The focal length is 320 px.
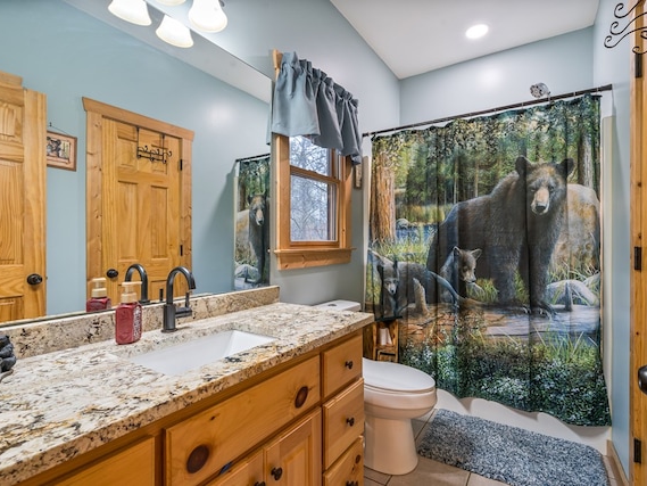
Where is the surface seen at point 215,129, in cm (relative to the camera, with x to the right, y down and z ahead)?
(-45, -48, 134)

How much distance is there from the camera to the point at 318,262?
1.92m

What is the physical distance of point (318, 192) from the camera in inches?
78.2

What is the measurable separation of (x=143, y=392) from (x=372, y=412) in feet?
4.13

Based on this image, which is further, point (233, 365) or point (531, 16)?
point (531, 16)

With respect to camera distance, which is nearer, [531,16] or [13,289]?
[13,289]

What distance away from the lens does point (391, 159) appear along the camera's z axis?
229 centimetres

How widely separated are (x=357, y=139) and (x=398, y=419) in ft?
5.42

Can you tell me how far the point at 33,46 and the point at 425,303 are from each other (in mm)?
2194

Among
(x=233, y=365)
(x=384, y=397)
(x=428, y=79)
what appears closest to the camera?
(x=233, y=365)

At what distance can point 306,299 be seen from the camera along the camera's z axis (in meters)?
1.84

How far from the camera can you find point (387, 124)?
9.07ft

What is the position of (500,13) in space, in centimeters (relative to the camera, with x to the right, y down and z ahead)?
(120, -155, 211)

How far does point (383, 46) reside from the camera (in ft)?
8.15

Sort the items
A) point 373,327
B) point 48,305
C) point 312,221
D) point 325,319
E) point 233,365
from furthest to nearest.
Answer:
point 373,327
point 312,221
point 325,319
point 48,305
point 233,365

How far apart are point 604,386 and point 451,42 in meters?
2.50

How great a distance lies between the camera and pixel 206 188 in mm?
1308

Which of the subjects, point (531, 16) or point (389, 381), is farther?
point (531, 16)

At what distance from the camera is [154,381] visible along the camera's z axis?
67 centimetres

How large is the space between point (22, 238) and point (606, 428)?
2.71m

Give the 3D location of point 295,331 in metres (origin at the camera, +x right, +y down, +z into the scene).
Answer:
(-0.09, 0.30, 1.06)

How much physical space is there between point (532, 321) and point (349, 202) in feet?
4.39

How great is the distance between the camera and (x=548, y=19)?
7.14 feet
